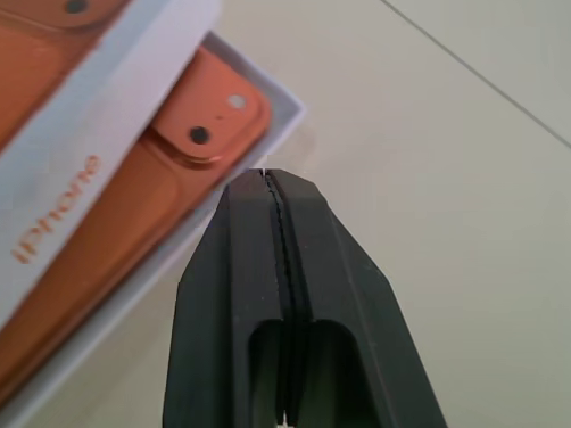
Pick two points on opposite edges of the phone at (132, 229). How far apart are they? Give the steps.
Real size ≈ 12.4 cm
Edges: (23, 382), (242, 76)
Size in pixels = sqrt((242 - 23)^2 + (382 - 76)^2) = 376 px
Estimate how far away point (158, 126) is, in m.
0.157
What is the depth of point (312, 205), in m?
0.076
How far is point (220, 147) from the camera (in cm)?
16.0
